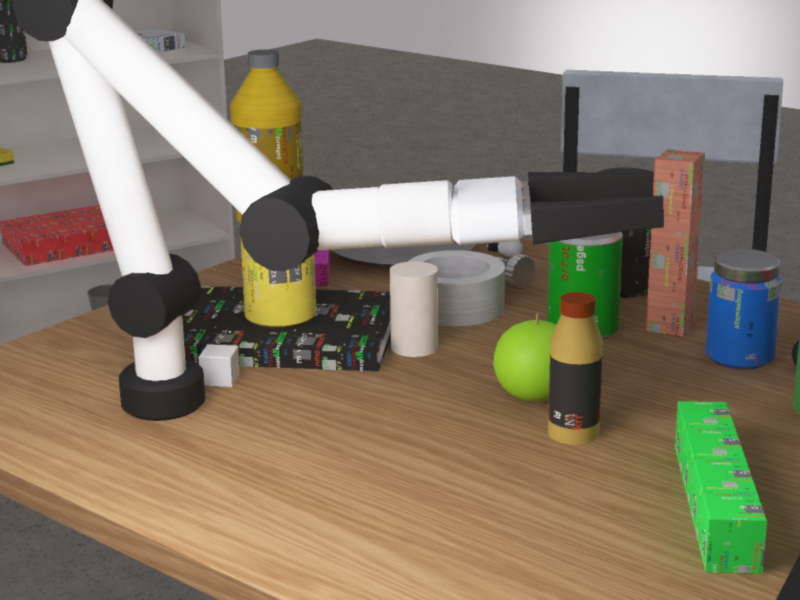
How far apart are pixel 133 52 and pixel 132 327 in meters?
0.254

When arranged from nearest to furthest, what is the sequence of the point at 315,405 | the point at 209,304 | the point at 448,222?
the point at 448,222 → the point at 315,405 → the point at 209,304

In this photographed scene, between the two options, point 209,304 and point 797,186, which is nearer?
point 209,304

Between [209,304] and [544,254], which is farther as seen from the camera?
[544,254]

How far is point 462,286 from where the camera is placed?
1.514 metres

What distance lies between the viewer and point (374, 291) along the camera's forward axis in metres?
1.571

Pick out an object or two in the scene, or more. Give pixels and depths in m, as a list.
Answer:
- book (312,344): 1.433 m
- jar (743,309): 1.386 m

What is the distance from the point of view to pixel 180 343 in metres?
1.324

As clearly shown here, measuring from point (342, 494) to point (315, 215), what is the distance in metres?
0.239

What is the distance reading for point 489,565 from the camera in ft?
3.548

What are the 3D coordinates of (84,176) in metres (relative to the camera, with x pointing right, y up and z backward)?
(-0.725, 0.284, -3.316)

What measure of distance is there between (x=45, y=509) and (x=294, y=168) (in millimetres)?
419

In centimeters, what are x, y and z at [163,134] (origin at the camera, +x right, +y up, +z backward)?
(-19.3, 13.5, -117.8)

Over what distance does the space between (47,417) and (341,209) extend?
40.0 centimetres

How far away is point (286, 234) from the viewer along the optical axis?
3.615 ft

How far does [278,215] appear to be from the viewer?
109.9cm

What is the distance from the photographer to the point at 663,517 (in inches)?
45.09

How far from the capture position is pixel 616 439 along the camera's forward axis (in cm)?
127.5
